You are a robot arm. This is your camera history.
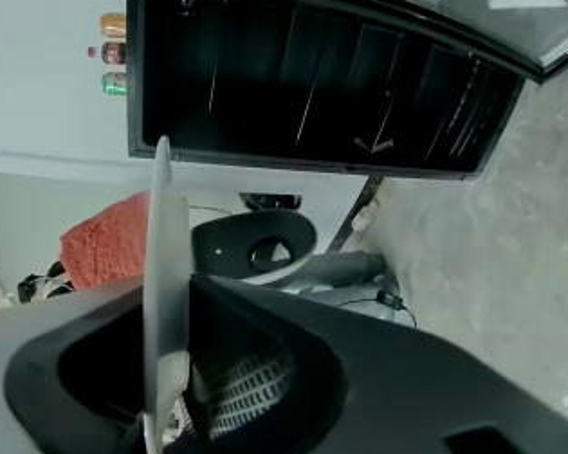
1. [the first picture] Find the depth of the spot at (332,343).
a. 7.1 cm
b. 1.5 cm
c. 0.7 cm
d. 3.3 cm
a. 7.1 cm
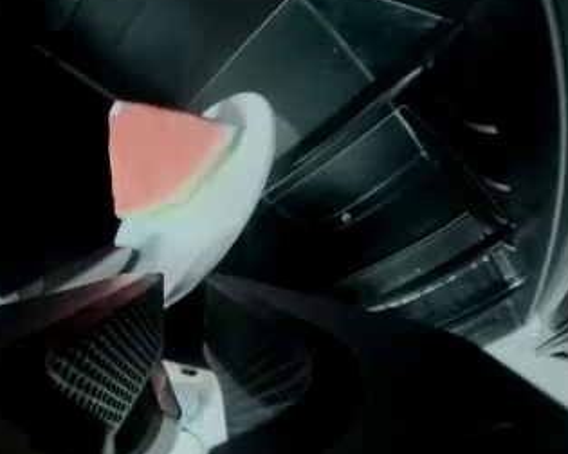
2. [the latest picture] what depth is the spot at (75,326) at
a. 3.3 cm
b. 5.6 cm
b. 5.6 cm
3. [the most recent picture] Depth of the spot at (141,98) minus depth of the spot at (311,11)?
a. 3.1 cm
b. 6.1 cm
b. 6.1 cm
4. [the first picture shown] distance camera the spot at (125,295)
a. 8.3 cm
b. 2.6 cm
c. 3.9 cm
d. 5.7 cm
a. 8.3 cm
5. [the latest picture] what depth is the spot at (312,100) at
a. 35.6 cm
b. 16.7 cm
a. 35.6 cm
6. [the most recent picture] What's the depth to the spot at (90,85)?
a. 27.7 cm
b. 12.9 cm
a. 27.7 cm
